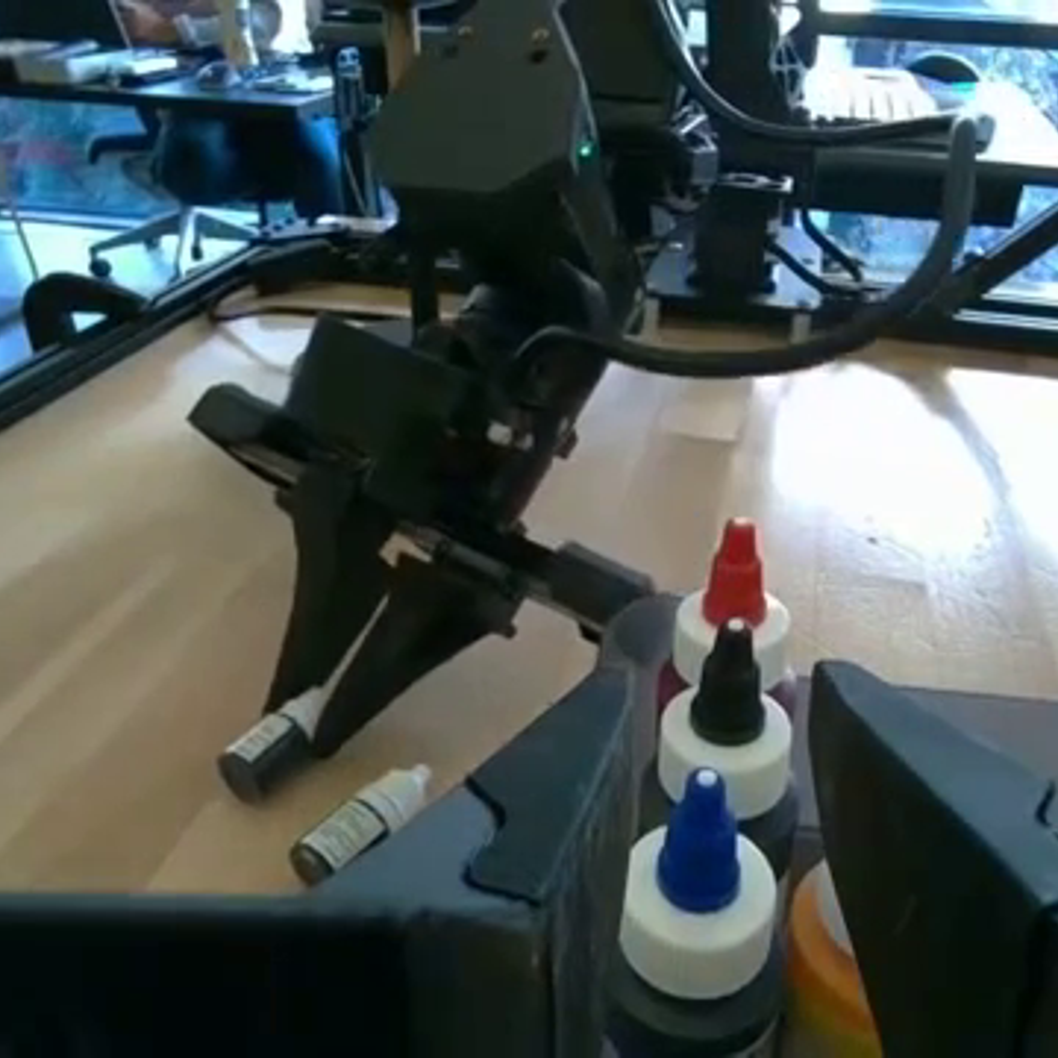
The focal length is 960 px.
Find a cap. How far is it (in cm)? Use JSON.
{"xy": [700, 877], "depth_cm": 16.2}
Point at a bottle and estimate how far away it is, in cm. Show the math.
Pixel: (727, 733)
Opposite edges: (659, 720), (789, 756)
Span in pixels = √((789 − 659)² + (756 − 720)²) = 135 px
Actual span ≈ 2.8 cm
Depth = focal length × actual span ÷ span in pixels = 960 × 2.8 ÷ 135 = 19.9 cm
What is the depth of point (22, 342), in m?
3.05
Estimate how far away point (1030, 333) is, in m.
0.67
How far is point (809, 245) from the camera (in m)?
0.75
